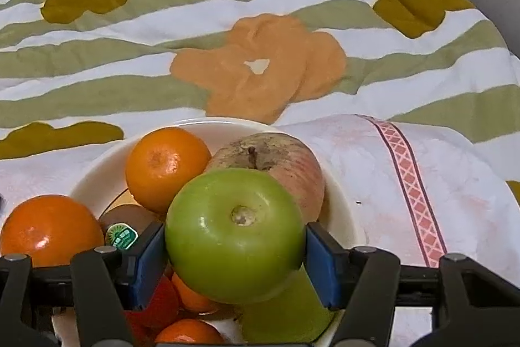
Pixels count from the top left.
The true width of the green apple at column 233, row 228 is 1.7 inches.
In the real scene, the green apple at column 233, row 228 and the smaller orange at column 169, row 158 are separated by 5.6 inches, point to point.
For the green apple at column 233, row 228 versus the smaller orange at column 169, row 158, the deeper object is the smaller orange.
